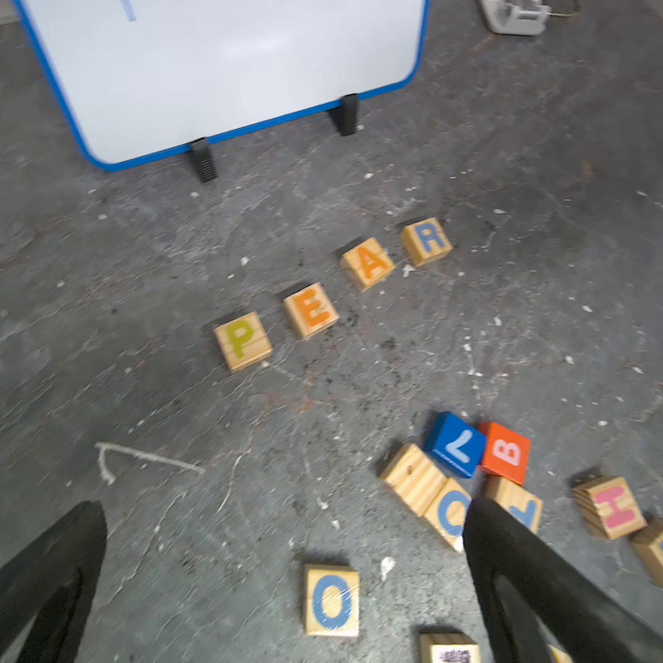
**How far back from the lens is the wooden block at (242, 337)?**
25.3 cm

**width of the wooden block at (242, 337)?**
3.1 cm

